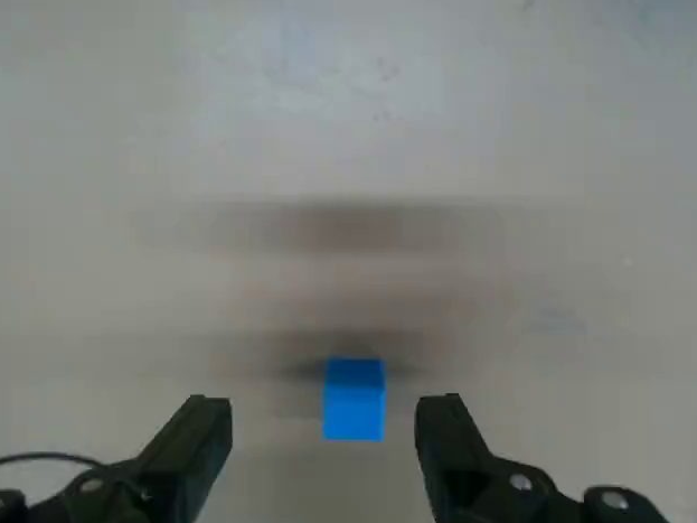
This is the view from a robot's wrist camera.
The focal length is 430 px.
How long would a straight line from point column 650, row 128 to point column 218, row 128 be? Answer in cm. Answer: 24.1
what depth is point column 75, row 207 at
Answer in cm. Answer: 25.3
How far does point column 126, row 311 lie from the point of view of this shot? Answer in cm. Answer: 26.9
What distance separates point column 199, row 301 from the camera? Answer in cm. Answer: 26.7
